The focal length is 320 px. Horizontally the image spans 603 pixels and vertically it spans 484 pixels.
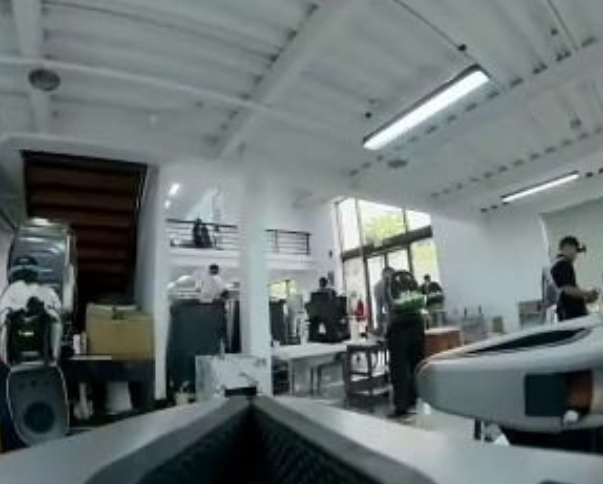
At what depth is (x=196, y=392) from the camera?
256.9 cm

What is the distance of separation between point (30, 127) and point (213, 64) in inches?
69.31

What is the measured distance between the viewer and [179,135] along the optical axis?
9.380 ft

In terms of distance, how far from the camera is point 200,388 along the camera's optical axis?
2.373 metres

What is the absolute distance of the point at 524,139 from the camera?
11.651 feet

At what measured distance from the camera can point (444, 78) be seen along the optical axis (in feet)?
8.132

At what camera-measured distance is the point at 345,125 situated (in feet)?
10.172

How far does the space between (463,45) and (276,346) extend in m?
3.128

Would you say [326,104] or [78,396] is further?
[326,104]

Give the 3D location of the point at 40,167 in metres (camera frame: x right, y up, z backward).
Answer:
(-2.629, 0.791, -2.549)

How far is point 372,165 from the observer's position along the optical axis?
4.080 metres

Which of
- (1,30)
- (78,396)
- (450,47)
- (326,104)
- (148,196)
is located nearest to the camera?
(1,30)

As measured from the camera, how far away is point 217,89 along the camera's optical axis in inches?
92.97

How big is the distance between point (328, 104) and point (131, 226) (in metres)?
2.594

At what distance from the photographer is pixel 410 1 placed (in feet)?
5.607

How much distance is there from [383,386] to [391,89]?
3.248 m

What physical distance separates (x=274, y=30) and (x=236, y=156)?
5.072 ft

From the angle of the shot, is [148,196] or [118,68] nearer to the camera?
[118,68]

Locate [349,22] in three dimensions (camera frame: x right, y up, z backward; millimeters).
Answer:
(355, 1425, -1861)

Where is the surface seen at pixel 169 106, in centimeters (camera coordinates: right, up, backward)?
(-111.3, 118.9, -246.7)

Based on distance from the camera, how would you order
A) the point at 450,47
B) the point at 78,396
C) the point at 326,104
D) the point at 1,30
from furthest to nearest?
the point at 326,104, the point at 450,47, the point at 78,396, the point at 1,30

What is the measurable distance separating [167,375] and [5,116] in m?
2.855

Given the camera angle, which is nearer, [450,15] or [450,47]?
[450,15]
